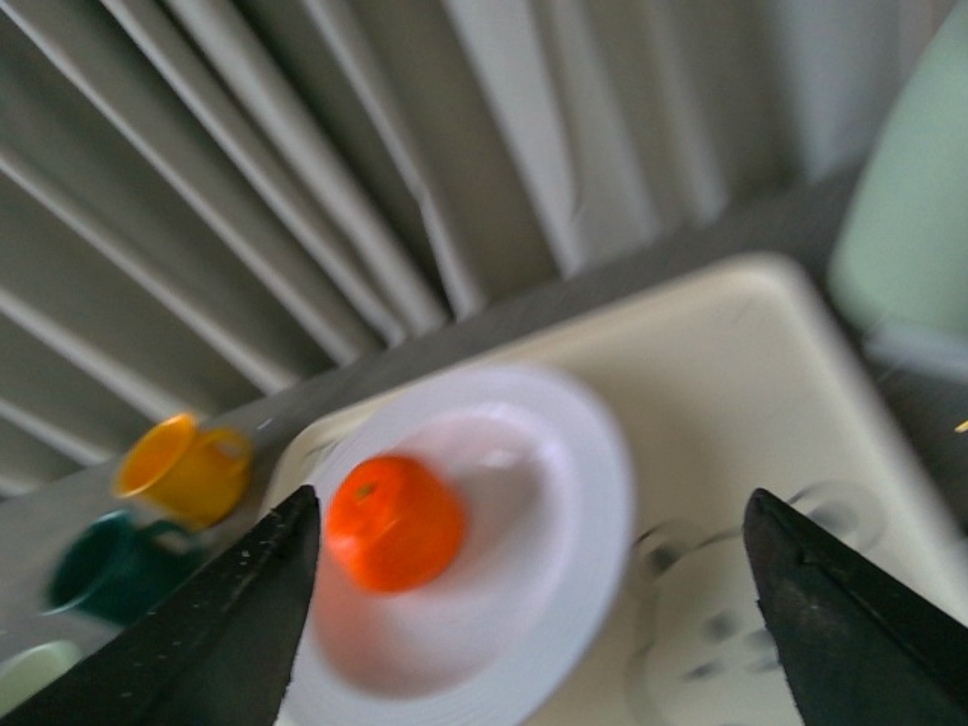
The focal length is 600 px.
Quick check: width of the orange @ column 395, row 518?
About 0.070 m
